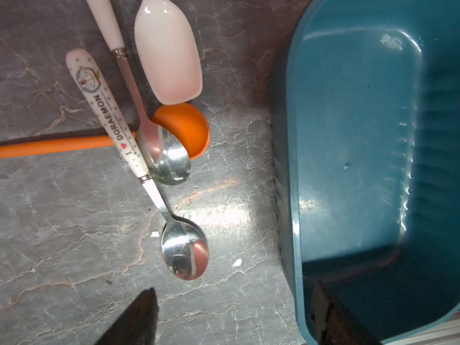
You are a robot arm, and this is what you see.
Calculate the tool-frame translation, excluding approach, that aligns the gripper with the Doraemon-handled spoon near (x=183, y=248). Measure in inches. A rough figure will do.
Left by 2 in, down by 2 in.

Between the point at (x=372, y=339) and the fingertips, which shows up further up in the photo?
The fingertips.

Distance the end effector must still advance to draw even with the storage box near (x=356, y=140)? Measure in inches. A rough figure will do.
5 in.

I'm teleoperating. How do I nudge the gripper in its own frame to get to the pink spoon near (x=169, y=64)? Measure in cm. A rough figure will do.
Left by 4 cm, up by 7 cm, forward by 10 cm.

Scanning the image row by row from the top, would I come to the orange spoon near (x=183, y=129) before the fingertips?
Yes.

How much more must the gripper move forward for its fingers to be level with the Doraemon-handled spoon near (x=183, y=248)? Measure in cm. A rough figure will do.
8 cm.

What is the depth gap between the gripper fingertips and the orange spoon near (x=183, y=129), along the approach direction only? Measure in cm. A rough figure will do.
10 cm.

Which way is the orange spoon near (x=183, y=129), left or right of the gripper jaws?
Left.

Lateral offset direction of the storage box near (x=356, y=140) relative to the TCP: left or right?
Right.

